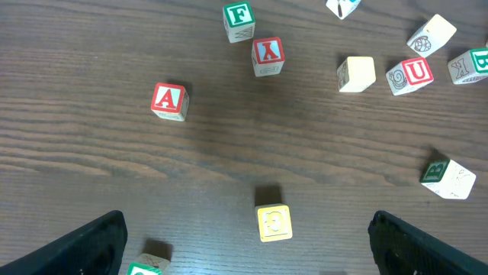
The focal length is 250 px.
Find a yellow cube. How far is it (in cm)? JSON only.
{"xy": [273, 214], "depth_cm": 23.3}
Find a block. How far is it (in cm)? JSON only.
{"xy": [432, 35], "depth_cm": 28.1}
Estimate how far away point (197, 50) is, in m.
0.29
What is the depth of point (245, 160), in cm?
27.2
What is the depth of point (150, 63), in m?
0.29
